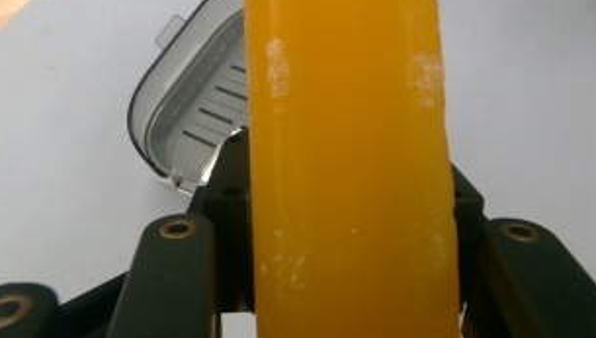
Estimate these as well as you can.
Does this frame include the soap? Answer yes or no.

Yes

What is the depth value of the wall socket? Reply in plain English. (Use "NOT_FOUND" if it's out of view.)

NOT_FOUND

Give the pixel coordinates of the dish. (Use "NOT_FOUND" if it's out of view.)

column 190, row 122

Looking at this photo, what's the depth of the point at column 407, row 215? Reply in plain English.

Roughly 73 millimetres from the viewpoint.

